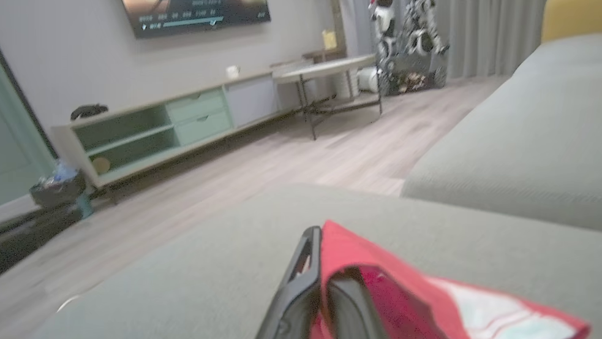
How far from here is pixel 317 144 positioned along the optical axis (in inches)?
85.35

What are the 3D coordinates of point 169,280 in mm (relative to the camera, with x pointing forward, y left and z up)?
(373, 166, -139)

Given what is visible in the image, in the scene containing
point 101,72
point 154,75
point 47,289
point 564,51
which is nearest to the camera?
point 47,289

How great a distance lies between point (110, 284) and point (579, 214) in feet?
2.22

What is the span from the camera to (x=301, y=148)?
7.095ft

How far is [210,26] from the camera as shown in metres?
2.57

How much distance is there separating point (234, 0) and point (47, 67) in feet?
4.77

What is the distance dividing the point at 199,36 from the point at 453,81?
2520mm

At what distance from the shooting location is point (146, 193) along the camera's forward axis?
78.19 inches

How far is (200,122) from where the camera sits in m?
2.27

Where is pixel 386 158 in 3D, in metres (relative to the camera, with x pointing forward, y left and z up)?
(1.632, -0.465, 0.059)

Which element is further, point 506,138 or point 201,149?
point 201,149

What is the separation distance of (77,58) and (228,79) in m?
0.93

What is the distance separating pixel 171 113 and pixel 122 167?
0.47m

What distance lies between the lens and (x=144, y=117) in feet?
6.95

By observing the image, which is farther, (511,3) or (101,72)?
(511,3)

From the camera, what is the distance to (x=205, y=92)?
7.496ft

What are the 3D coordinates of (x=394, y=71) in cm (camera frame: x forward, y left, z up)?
(324.1, -97.8, 101.1)

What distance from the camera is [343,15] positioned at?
3663mm

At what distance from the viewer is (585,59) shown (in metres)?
1.25

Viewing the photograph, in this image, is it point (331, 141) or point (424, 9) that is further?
point (424, 9)

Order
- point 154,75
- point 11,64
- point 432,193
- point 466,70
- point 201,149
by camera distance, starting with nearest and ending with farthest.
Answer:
point 432,193 < point 11,64 < point 154,75 < point 201,149 < point 466,70

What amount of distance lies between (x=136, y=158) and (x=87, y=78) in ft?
1.92
